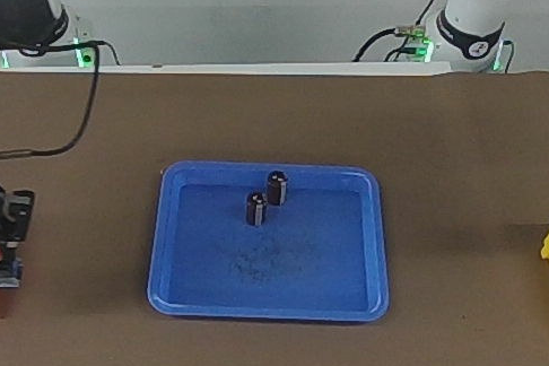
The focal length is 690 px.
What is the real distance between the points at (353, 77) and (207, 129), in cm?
28.7
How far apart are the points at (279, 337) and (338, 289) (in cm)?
11.3
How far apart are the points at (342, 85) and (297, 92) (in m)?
0.084
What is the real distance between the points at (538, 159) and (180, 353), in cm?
65.9
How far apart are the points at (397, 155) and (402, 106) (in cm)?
11.5
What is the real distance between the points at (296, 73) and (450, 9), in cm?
31.0
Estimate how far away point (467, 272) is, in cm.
101.3
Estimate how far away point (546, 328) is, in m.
0.957
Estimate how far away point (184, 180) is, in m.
1.090
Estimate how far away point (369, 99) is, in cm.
121.2
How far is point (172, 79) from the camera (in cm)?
123.3
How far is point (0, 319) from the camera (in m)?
0.953
